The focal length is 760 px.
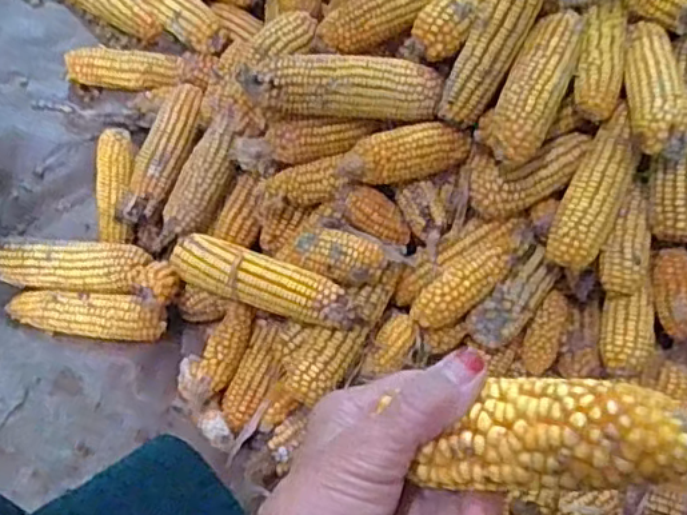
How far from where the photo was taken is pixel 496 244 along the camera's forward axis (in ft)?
2.235

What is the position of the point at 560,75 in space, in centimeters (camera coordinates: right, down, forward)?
(17.9, -15.0, 62.8)

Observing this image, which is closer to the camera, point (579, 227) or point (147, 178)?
point (579, 227)

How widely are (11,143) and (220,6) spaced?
10.53 inches

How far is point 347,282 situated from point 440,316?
9.3 cm

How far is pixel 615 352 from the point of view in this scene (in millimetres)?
665

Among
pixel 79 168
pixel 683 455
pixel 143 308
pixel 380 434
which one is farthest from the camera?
pixel 79 168

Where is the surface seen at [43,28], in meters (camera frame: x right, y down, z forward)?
(-0.349, -0.266, 0.879)

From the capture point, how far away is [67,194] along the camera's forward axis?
801 mm

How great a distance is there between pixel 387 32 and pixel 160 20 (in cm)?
30.2

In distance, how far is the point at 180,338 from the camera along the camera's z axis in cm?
76.2

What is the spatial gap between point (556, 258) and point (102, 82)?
0.525 meters

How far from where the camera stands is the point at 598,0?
2.207 ft

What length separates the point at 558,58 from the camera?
0.633 m

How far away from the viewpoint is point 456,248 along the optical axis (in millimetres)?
706

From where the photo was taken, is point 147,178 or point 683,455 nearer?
point 683,455

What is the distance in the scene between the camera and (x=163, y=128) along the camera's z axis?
78.1cm

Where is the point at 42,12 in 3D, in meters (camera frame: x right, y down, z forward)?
(-0.357, -0.290, 0.895)

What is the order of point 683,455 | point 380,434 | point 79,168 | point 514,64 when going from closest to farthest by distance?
point 683,455 < point 380,434 < point 514,64 < point 79,168

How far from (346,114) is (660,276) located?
308 millimetres

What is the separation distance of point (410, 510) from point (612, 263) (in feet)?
1.352

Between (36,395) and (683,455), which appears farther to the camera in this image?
(36,395)

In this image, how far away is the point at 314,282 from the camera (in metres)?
0.654
